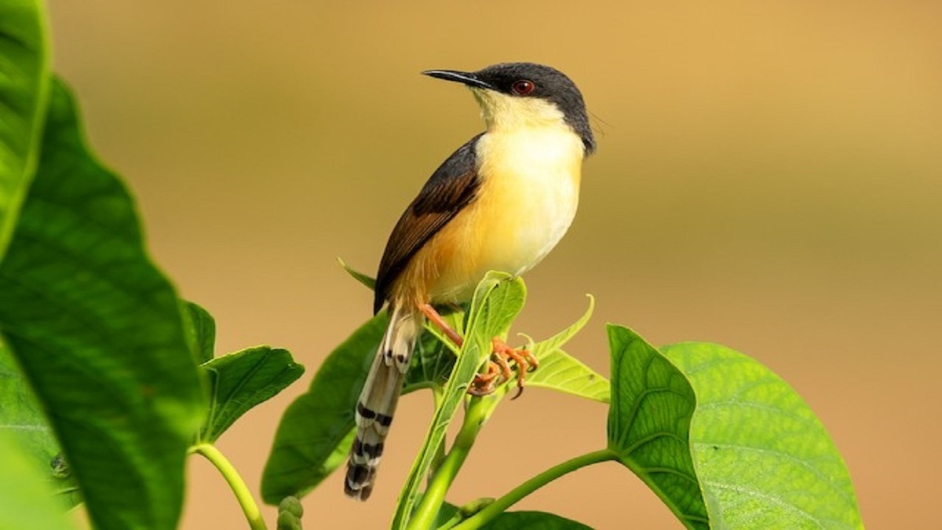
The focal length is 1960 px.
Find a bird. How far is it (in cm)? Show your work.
Position in the image: (472, 232)
Endpoints: (344, 488), (555, 70)
Span in pixels = √((555 - 344)² + (488 - 70)²) = 468 px
Real span ≈ 11.2 cm
Distance from the camera = focal length · real span / span in pixels = 1960 · 11.2 / 468 = 46.9 cm
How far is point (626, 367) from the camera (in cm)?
30.3
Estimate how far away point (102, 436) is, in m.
0.226
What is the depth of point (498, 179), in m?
0.469
